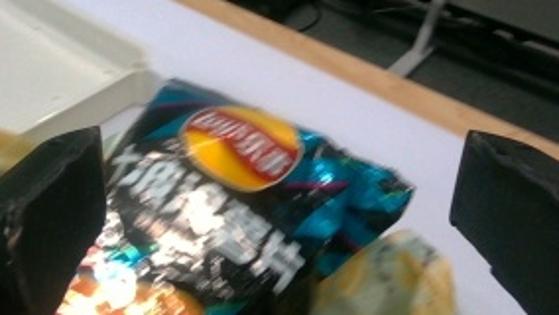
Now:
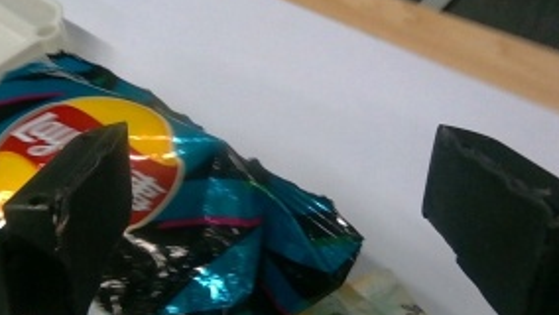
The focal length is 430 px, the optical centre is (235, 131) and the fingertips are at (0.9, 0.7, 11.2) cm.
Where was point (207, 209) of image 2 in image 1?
[315, 175]
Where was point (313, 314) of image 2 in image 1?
[373, 247]
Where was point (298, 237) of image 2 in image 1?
[371, 193]
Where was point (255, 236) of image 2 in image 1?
[344, 193]
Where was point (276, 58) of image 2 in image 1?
[303, 103]
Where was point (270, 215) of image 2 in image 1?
[354, 180]
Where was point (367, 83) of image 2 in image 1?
[371, 125]
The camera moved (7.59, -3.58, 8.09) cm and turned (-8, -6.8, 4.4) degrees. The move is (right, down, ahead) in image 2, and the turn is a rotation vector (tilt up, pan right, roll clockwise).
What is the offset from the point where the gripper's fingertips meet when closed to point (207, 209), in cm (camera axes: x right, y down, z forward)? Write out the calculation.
In image 1: (315, 175)
Lens distortion: small
With the camera's turn undone = (315, 175) rotated by (8, 6.8, -4.4) degrees = (370, 107)
Disparity in x = 370 - 207 = 163 px
Pixels from centre = 370 - 235 = 135 px
Depth = (focal length × move right - pixels from centre × move ahead) / disparity = (430 × 7.59 - 135 × 8.09) / 163 = (3263.7 - 1092.15) / 163 = 2171.55 / 163 = 13.3 cm
Right of the camera = (x - centre x) × depth / focal length = (207 - 235) × 13.3 / 430 = -0.9 cm
Down from the camera = (y - centre y) × depth / focal length = (209 - 131) × 13.3 / 430 = 2.4 cm
Offset = (right, down, depth) - fingertips = (-0.9, 2.4, 13.3) - (0.9, 0.7, 11.2) = (-1.8, 1.7, 2.1) cm
Would the fingertips close on that exact spot? no
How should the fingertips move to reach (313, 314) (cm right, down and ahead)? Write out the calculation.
In image 1: (373, 247)
Lens distortion: small
With the camera's turn undone = (373, 247) rotated by (8, 6.8, -4.4) degrees = (434, 175)
Disparity in y = 175 - 314 = -139 px
Pixels from centre = 175 - 131 = 44 px
Depth = (focal length × move down - pixels from centre × move ahead) / disparity = (430 × (-3.58) - 44 × 8.09) / (-139) = (-1539.4 - 355.96) / (-139) = -1895.36 / (-139) = 13.6 cm
Right of the camera = (x - centre x) × depth / focal length = (313 - 235) × 13.6 / 430 = 2.5 cm
Down from the camera = (y - centre y) × depth / focal length = (314 - 131) × 13.6 / 430 = 5.8 cm
Offset = (right, down, depth) - fingertips = (2.5, 5.8, 13.6) - (0.9, 0.7, 11.2) = (1.6, 5.1, 2.4) cm
Would the fingertips close on that exact spot? no
